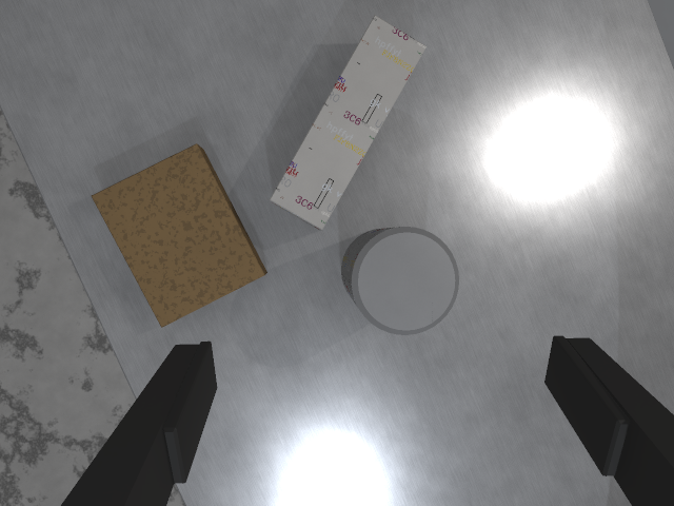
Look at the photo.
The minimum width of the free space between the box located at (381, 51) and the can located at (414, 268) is 3 cm.
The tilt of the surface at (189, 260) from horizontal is 0°.
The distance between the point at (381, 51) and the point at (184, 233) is 21 cm.
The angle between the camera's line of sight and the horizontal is 86°.
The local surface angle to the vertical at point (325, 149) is 90°.
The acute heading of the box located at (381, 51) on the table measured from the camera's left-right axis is 60°.
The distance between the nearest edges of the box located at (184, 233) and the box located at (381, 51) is 3 cm.
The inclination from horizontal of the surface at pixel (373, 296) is 0°.
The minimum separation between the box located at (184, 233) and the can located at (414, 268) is 6 cm.
